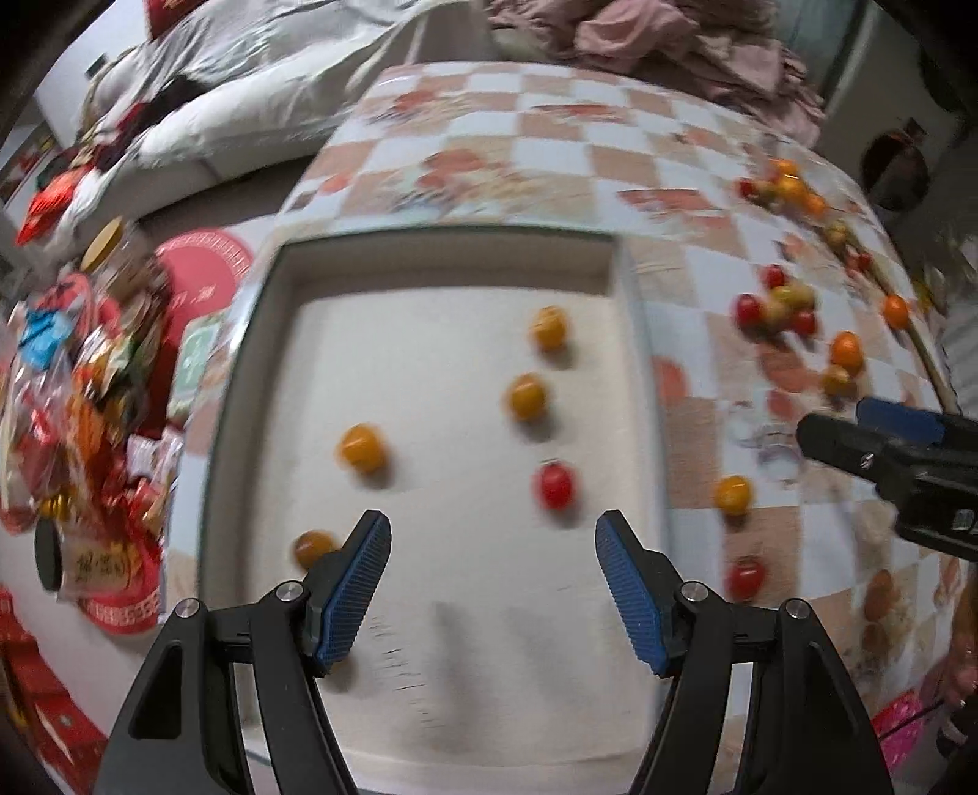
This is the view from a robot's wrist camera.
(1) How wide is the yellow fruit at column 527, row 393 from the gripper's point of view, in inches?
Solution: 0.7 inches.
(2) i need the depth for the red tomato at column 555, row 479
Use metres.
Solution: 0.161 metres.
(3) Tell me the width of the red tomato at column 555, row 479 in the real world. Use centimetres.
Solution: 1.7 centimetres.
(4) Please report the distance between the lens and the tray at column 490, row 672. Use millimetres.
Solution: 145 millimetres.
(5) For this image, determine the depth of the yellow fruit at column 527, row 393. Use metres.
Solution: 0.171 metres.
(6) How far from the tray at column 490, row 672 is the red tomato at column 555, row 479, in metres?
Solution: 0.096 metres.
